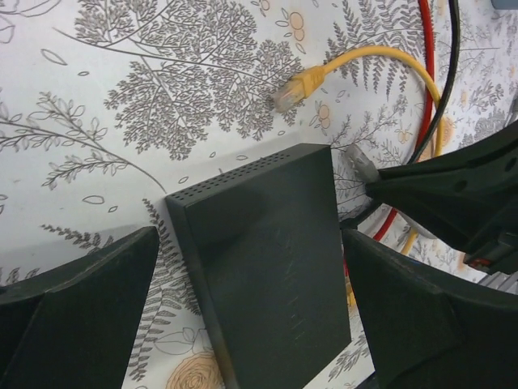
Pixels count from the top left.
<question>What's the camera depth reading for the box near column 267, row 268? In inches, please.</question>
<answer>About 7.1 inches</answer>
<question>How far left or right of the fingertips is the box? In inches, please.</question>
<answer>0.4 inches right</answer>
